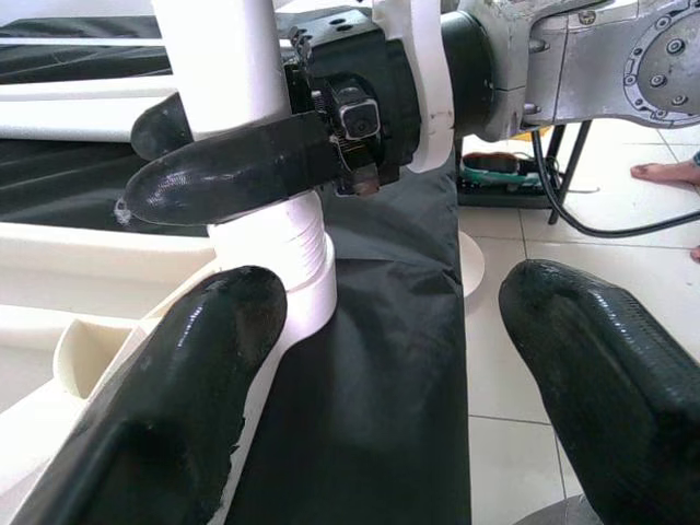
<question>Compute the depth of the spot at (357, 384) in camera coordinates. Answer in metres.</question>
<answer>0.224 m</answer>
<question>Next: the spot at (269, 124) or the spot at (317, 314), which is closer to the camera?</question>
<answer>The spot at (269, 124)</answer>
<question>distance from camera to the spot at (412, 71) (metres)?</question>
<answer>0.143 m</answer>
